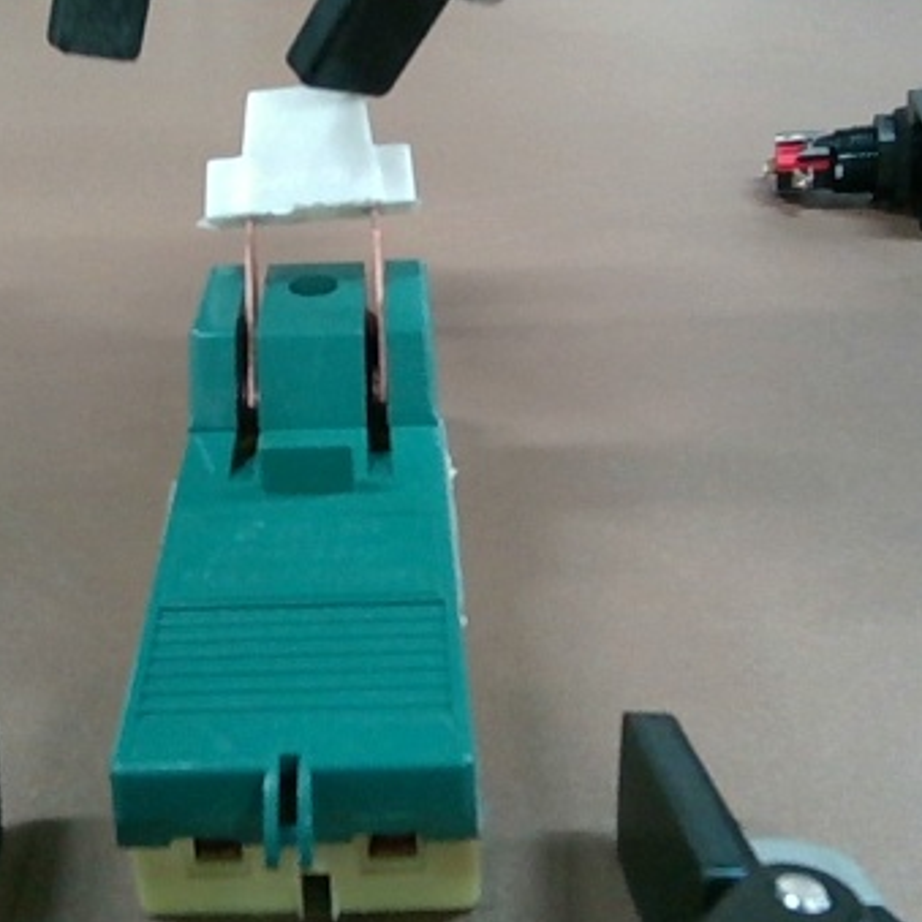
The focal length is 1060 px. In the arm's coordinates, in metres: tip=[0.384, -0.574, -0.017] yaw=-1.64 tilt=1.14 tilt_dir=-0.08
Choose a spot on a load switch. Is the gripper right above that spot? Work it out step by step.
Load switch: at (295, 607)
Where the gripper would land: (304, 772)
Gap right in the picture ~ 0.000 m
Gap up in the picture ~ -0.006 m (measured parallel to the ground, though from here the point appears above the landing spot)
Picture right, in the arm's axes = (cos(yaw), sin(yaw)) = (cos(-1.64), sin(-1.64)) = (-0.069, -0.998)
Picture up, in the arm's axes = (-sin(yaw), cos(yaw)) = (0.998, -0.069)
Move = gap right * picture right + gap up * picture up = 0.000 * (-0.069, -0.998) + (-0.006) * (0.998, -0.069) = (-0.006, 0.000) m
Target = tip + move = (0.384, -0.574) + (-0.006, 0.000) = (0.378, -0.574) m
Distance to move = sqrt((-0.006)**2 + 0.000**2) = 0.006 m
Lined up (within 0.02 m)? 0.006 < 0.02, so yes
